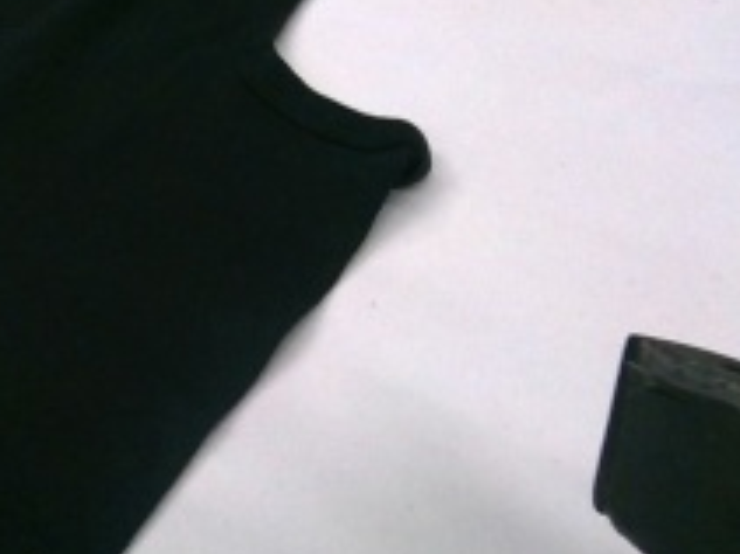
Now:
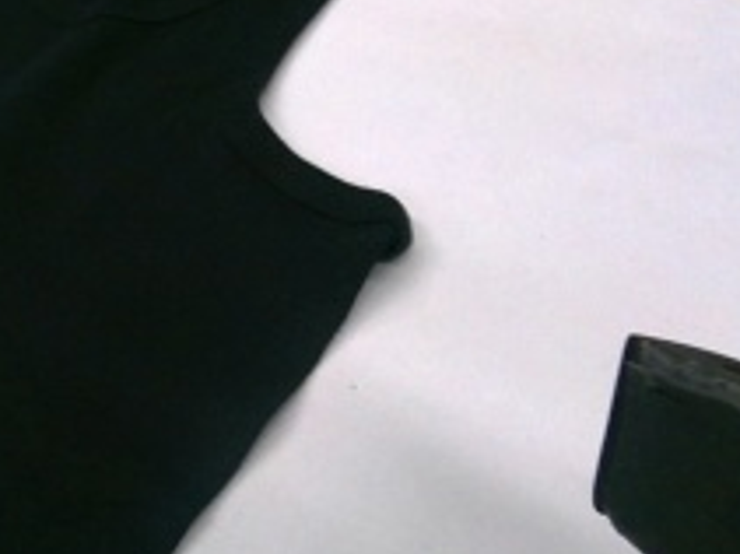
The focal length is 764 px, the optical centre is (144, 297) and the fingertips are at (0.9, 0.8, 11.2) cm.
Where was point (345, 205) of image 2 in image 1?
[361, 134]
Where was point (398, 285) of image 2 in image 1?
[416, 210]
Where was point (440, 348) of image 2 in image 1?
[460, 266]
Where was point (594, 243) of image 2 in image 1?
[613, 170]
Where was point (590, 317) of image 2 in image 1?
[609, 238]
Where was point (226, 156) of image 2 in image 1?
[240, 92]
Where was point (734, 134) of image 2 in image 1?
out of view
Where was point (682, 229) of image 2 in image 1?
[702, 156]
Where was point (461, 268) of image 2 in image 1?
[479, 195]
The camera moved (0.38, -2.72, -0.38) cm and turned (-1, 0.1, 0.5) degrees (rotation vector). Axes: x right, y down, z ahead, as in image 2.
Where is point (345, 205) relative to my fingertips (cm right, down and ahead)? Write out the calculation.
Same point in image 1: (361, 134)
Lens distortion: small
With the camera's turn undone = (361, 134) rotated by (1, -0.1, -0.5) degrees = (359, 118)
Shift in y = 118 - 205 = -87 px
Pixels from centre = 118 - 297 = -179 px
Depth = (focal length * move down - pixels from centre * move ahead) / shift = (764 * (-2.72) - (-179) * (-0.38)) / (-87) = (-2078.08 - 68.02) / (-87) = -2146.1 / (-87) = 24.7 cm
Right of the camera = (x - centre x) * depth / focal length = (345 - 144) * 24.7 / 764 = 6.5 cm
Down from the camera = (y - centre y) * depth / focal length = (205 - 297) * 24.7 / 764 = -3.0 cm
From the fingertips = (right, down, depth) - fingertips = (6.5, -3.0, 24.7) - (0.9, 0.8, 11.2) = (5.6, -3.8, 13.5) cm
Would closing now pinch that exact spot? no
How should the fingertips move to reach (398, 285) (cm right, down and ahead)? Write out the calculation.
Same point in image 1: (416, 210)
Lens distortion: small
With the camera's turn undone = (416, 210) rotated by (1, -0.1, -0.5) degrees = (414, 194)
Shift in y = 194 - 285 = -91 px
Pixels from centre = 194 - 297 = -103 px
Depth = (focal length * move down - pixels from centre * move ahead) / shift = (764 * (-2.72) - (-103) * (-0.38)) / (-91) = (-2078.08 - 39.14) / (-91) = -2117.22 / (-91) = 23.3 cm
Right of the camera = (x - centre x) * depth / focal length = (398 - 144) * 23.3 / 764 = 7.7 cm
Down from the camera = (y - centre y) * depth / focal length = (285 - 297) * 23.3 / 764 = -0.4 cm
From the fingertips = (right, down, depth) - fingertips = (7.7, -0.4, 23.3) - (0.9, 0.8, 11.2) = (6.8, -1.2, 12.1) cm
Would closing now pinch that exact spot? no
